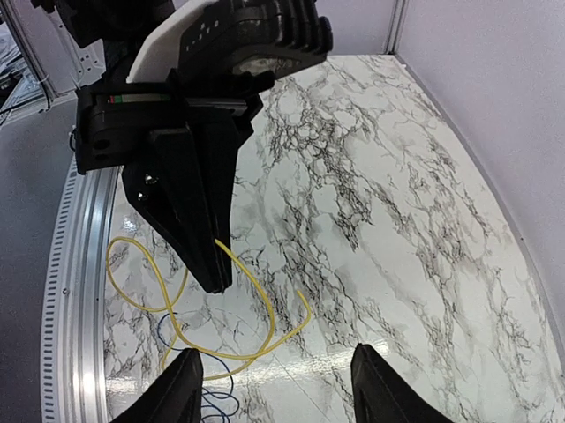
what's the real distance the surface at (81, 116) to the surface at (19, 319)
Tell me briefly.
~19.2 inches
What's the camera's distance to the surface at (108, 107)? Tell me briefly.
Around 4.3 inches.
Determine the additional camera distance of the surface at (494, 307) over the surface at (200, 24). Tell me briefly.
11.4 inches more distance.
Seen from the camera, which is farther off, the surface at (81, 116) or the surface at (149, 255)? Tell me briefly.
The surface at (149, 255), it's more distant.
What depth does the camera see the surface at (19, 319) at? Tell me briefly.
14.5 inches or so.
